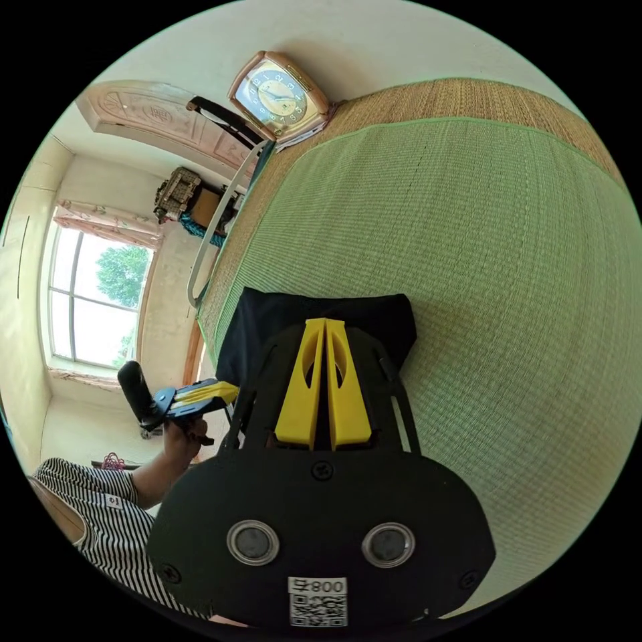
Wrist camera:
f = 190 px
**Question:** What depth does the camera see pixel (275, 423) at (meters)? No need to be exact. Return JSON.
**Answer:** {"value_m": 0.06}

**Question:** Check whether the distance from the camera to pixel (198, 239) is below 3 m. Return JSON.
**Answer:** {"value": true}

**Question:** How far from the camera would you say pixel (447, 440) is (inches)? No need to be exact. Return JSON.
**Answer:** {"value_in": 5}

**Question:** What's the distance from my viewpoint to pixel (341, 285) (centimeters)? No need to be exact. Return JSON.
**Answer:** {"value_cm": 24}

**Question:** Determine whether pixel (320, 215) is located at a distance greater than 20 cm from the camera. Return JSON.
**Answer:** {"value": true}

